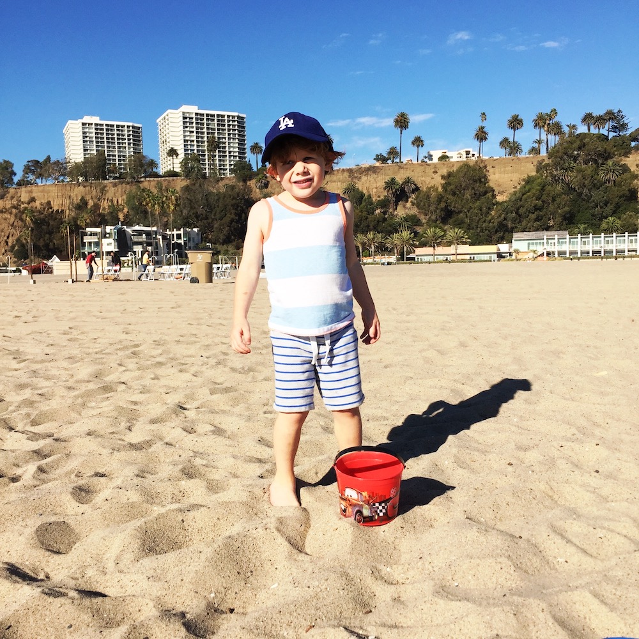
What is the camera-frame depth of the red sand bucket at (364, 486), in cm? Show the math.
Opposite edges: (369, 446), (369, 526)
Actual span parallel to the image plane: about 32.2 cm
Apparent span = 526 - 446 = 80 px
Focal length: about 570 px
Distance from the camera = focal length * actual span / apparent span = 570 * 32.2 / 80 = 229.4 cm
